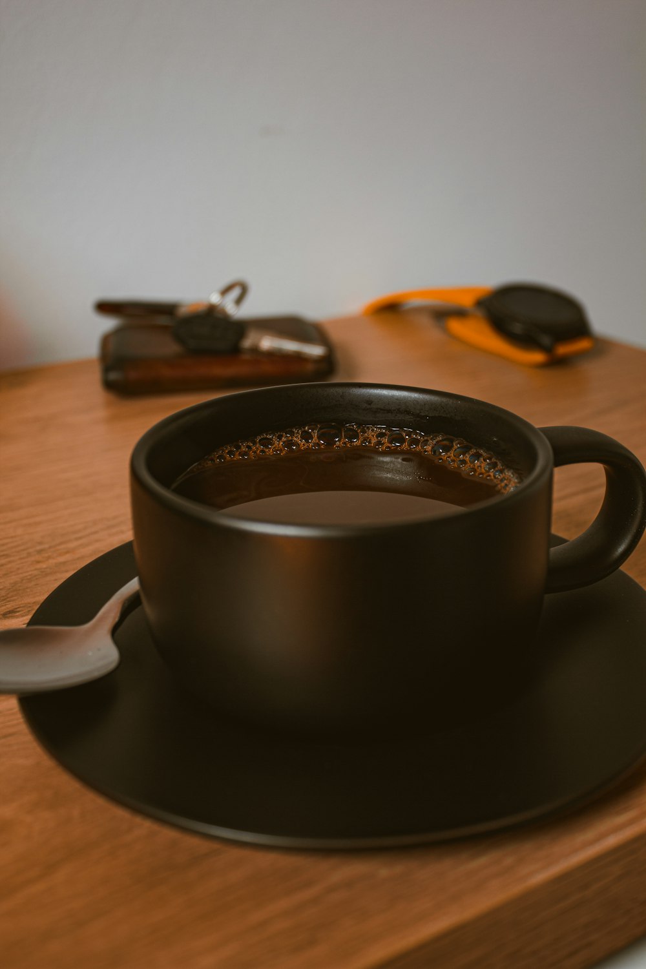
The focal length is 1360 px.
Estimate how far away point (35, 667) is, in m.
0.338
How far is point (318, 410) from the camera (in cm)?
36.4
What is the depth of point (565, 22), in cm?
71.0
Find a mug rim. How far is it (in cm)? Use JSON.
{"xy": [330, 529], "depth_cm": 30.9}
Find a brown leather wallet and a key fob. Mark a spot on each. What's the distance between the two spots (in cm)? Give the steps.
Brown leather wallet: pixel (186, 369), depth ≈ 53.2 cm
Key fob: pixel (208, 333), depth ≈ 54.7 cm
Offset across the image ≈ 1.8 cm
Depth offset = 54.7 − 53.2 = 1.5 cm
Total distance = √(offset across the image² + depth offset²) = √(1.8² + 1.5²) = 2.3 cm
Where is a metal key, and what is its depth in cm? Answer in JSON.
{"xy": [230, 331], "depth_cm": 54.9}
